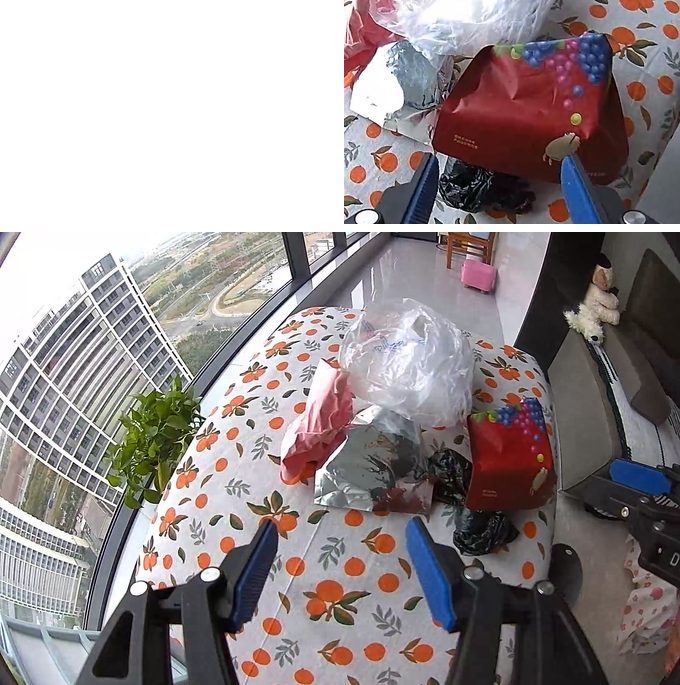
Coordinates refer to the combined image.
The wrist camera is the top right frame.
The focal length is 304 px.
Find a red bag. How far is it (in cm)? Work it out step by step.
Position in the image: (530, 109)
Opposite edges: (434, 129), (621, 105)
Size in the image = sqrt((621 - 434)^2 + (129 - 105)^2) = 189 px
Actual size ≈ 15.1 cm
Depth = focal length * actual size / size in the image = 304 * 15.1 / 189 = 24.3 cm
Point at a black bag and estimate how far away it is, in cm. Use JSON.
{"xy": [486, 187], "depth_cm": 23.2}
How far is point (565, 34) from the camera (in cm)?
32.5
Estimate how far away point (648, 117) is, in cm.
27.2
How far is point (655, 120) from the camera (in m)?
0.271
